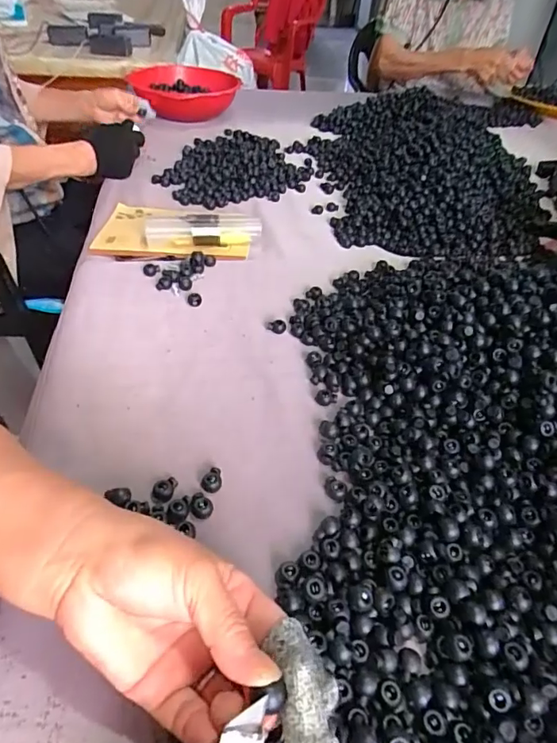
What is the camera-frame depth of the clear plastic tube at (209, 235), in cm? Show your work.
Edge pixels: (143, 232), (260, 236)
Real span parallel to the image plane ≈ 15.6 cm
Span in pixels = √((260 - 143)² + (236 - 232)²) = 117 px
Focal length ≈ 470 px
Distance = focal length × real span / span in pixels = 470 × 15.6 / 117 = 62.7 cm
